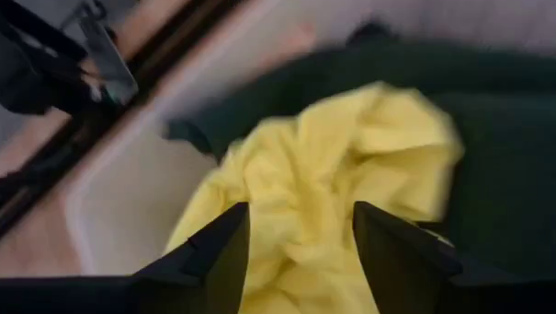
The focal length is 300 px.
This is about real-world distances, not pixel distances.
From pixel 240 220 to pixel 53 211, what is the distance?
55.6 cm

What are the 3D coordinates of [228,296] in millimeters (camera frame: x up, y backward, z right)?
(-34, -73, -12)

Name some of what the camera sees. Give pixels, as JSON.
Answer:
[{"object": "yellow garment", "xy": [346, 179]}]

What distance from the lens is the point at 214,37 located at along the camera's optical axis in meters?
0.458

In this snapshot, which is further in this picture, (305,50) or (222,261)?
(305,50)

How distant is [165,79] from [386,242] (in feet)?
1.538

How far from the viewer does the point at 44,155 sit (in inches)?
19.86

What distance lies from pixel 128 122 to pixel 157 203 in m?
0.154

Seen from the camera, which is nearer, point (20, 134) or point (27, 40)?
point (27, 40)

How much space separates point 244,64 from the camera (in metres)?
0.427

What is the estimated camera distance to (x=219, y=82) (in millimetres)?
424

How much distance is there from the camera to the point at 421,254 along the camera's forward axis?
0.066 m

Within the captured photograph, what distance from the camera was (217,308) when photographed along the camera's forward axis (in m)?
0.064

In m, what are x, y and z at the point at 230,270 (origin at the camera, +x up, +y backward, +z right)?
(-0.028, -0.073, -0.012)

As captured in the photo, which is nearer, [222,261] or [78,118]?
[222,261]

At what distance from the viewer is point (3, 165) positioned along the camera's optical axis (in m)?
0.563

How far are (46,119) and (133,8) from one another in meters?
0.261

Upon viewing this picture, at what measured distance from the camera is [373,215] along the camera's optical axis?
9.1cm
